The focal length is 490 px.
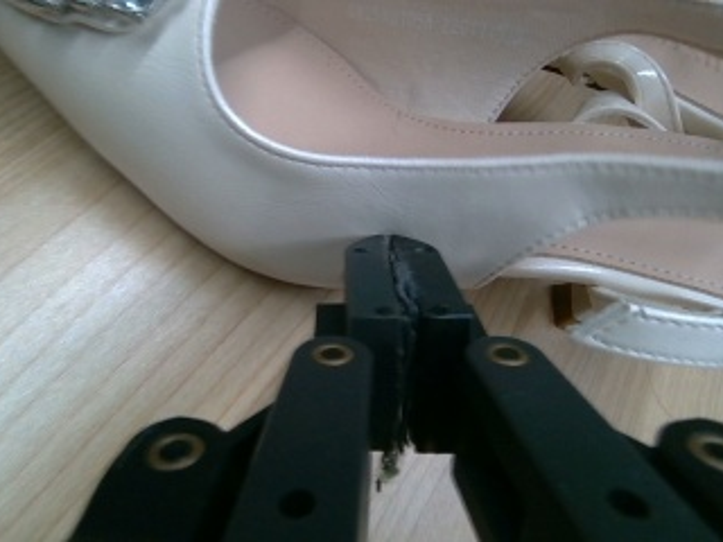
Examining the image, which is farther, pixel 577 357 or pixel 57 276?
pixel 577 357

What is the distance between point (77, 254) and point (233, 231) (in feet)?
0.11

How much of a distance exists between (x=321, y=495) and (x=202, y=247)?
84mm

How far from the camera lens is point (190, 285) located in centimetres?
11.5

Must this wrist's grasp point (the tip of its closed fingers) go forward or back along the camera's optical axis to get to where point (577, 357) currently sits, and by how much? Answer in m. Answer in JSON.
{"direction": "forward", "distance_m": 0.055}

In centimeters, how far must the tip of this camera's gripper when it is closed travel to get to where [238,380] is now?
4.1

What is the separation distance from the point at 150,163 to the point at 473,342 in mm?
77

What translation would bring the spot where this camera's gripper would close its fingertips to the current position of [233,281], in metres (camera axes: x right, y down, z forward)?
(-0.036, 0.000, 0.008)

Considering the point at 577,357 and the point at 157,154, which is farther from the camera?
the point at 577,357

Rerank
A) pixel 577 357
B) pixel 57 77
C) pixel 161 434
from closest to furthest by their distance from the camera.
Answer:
pixel 161 434 < pixel 57 77 < pixel 577 357

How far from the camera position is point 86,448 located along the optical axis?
9.4cm

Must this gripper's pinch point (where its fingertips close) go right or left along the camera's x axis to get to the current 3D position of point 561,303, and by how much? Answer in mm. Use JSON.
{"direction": "right", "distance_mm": 61}

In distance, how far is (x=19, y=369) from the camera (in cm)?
9.3

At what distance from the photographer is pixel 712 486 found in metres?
0.05

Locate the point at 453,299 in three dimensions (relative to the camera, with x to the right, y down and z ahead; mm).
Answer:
(14, 4, 75)

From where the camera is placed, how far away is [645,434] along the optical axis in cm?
16.9

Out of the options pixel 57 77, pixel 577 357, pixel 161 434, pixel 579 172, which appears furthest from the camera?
pixel 577 357

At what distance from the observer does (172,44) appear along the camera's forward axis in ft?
0.30

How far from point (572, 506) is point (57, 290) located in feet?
0.33

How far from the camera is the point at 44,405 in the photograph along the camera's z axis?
0.09 m

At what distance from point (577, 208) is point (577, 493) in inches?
1.89

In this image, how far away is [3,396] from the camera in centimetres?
9.0

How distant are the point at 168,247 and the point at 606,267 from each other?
99mm

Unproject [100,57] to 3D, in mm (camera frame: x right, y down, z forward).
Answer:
(-51, -42, 94)

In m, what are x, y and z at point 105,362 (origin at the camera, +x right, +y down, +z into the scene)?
(-0.054, 0.019, 0.100)

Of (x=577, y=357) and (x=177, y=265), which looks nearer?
(x=177, y=265)

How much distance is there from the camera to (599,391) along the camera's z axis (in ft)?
0.55
